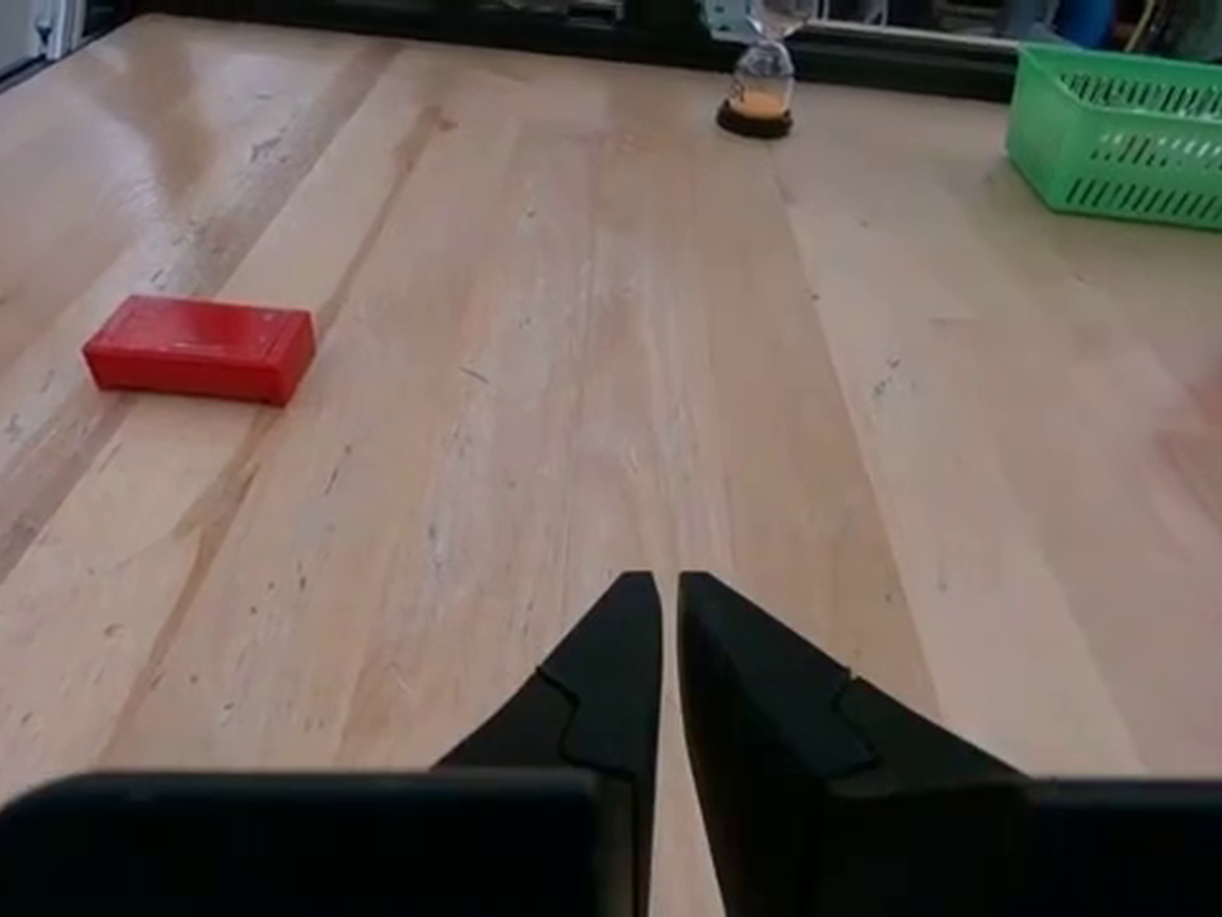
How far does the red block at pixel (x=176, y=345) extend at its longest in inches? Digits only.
2.6
